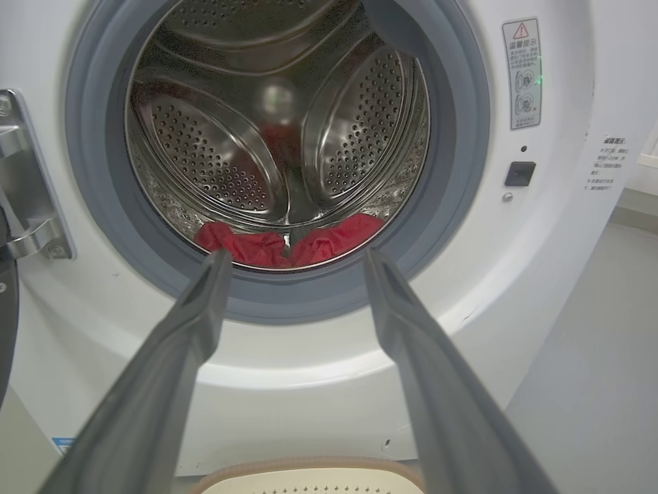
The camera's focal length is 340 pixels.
Does the camera see the surface at x=621, y=113 at a greater distance than the surface at x=438, y=307? (yes/no)
Answer:
No
What is the depth value of the surface at x=334, y=385? Give it in cm. Reply in plain English.
Answer:
The distance between the lens and the surface at x=334, y=385 is 41 cm.
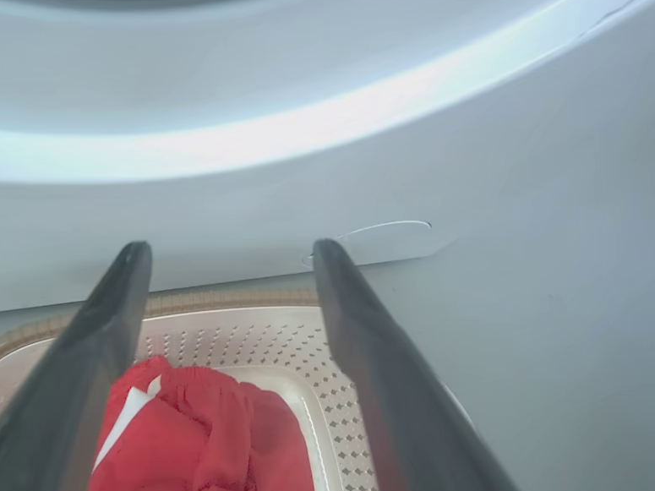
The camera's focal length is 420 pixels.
Does the camera see the surface at x=143, y=434 at a greater distance than the surface at x=548, y=394? (yes/no)
Answer:
No
What is the depth value of the surface at x=120, y=164? Give it in cm. Reply in plain English.
Answer:
The distance between the lens and the surface at x=120, y=164 is 20 cm.
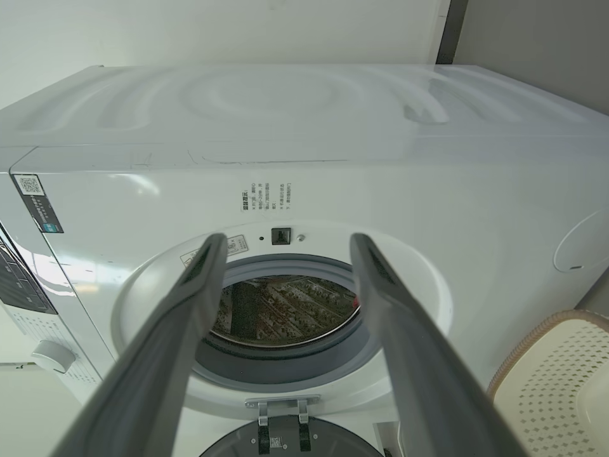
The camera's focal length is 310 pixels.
Does the camera see the surface at x=568, y=251 at a greater distance than the surface at x=361, y=27? (yes/no)
Answer:
No
What is the depth value of the surface at x=222, y=409? Give it in cm. Reply in plain English.
Answer:
The distance between the lens and the surface at x=222, y=409 is 59 cm.
